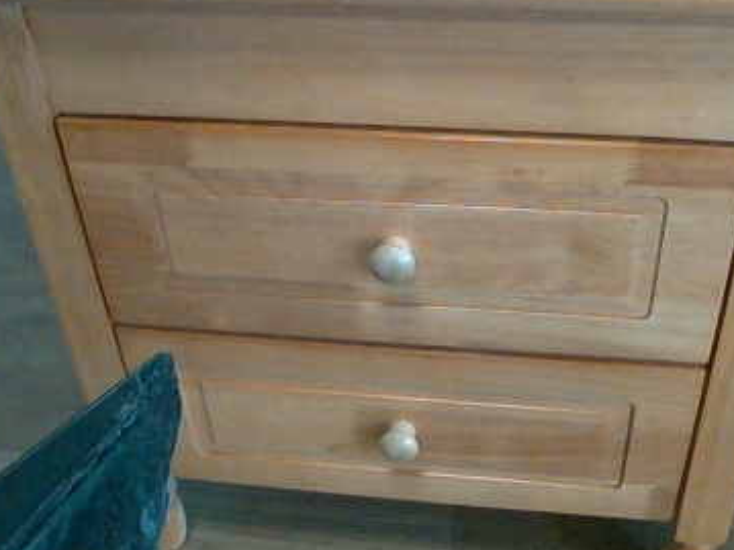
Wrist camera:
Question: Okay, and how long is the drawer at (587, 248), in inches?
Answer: 14.6 in

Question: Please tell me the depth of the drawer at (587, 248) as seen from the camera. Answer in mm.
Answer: 445 mm

